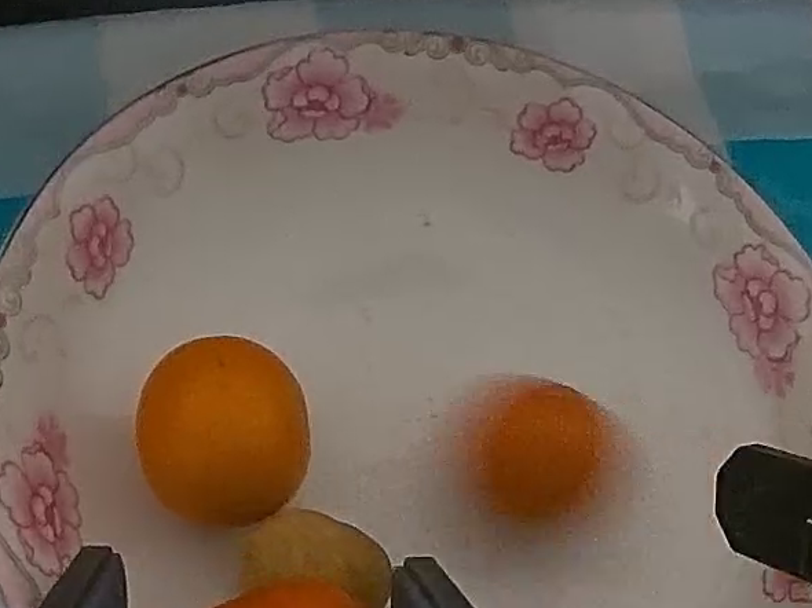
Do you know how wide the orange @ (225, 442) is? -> That'd be about 1.2 in.
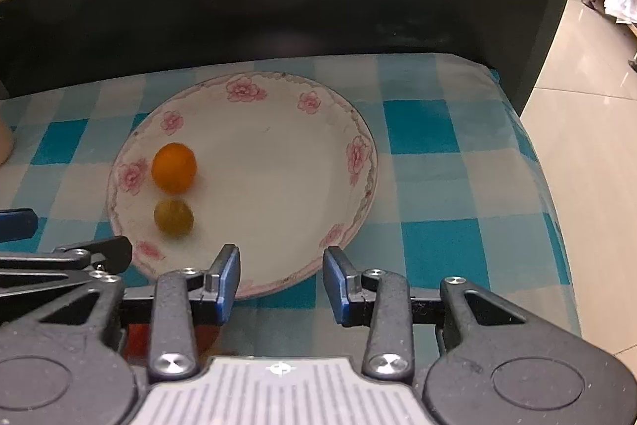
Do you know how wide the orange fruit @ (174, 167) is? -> That'd be about 1.3 in.
